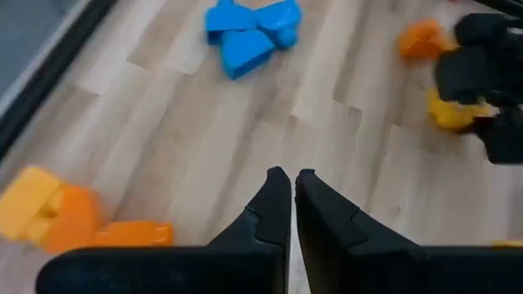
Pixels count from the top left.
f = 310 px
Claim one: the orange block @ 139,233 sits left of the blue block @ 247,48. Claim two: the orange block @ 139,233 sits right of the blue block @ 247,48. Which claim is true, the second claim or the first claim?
the first claim

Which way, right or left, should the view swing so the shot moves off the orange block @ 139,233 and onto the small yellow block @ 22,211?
left

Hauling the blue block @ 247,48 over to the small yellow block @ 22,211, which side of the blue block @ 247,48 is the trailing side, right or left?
right

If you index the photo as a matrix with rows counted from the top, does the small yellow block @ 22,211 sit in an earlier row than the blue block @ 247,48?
no

